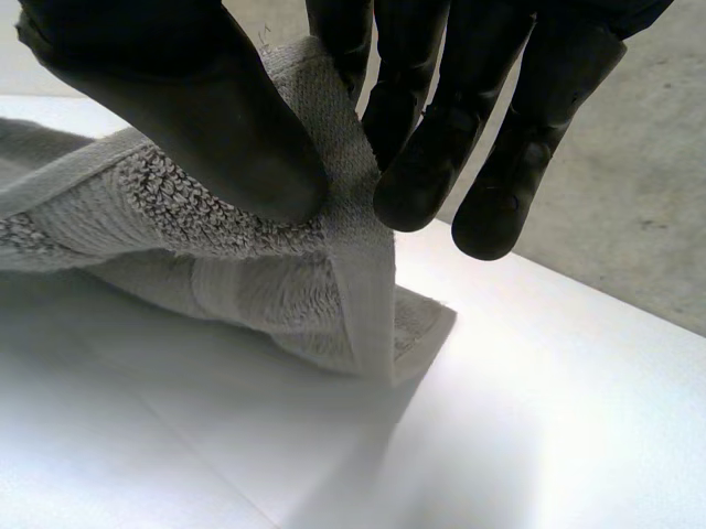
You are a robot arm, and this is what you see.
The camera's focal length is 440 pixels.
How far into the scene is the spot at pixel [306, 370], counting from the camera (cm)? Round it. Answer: 30 cm
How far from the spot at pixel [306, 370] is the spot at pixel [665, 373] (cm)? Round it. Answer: 37 cm
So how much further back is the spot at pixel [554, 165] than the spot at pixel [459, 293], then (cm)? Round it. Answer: 12 cm
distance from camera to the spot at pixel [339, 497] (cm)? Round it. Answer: 23 cm
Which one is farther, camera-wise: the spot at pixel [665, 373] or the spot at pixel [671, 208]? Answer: The spot at pixel [671, 208]
